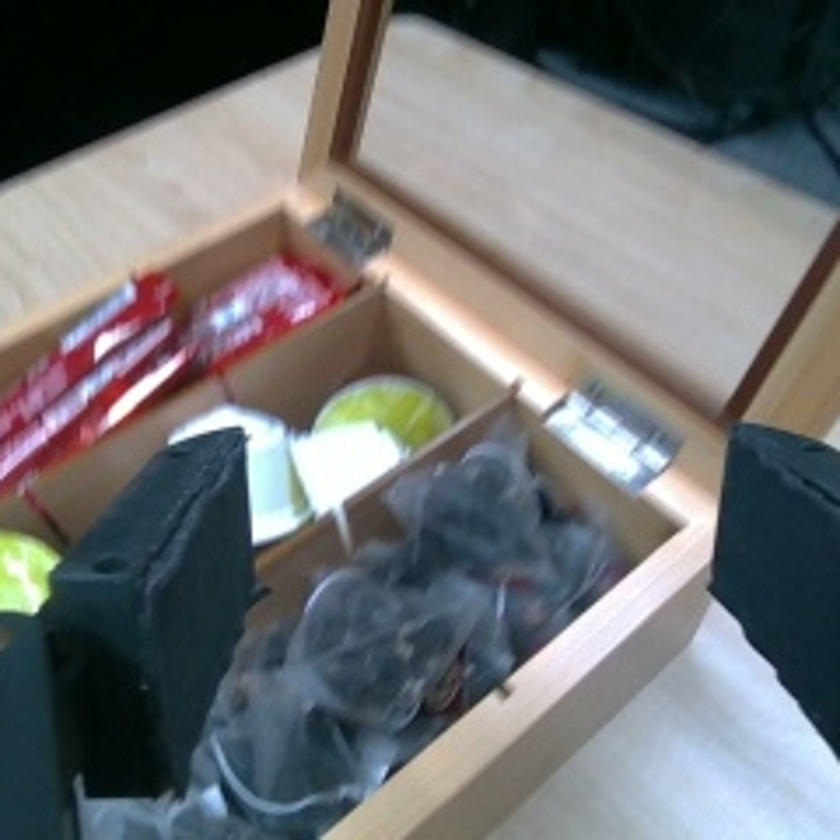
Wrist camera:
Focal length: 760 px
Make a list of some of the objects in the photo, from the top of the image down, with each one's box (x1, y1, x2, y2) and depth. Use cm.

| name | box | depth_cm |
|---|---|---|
| red snack wrapper | [189, 256, 343, 371] | 30.1 |
| red snack wrapper | [42, 340, 203, 466] | 25.6 |

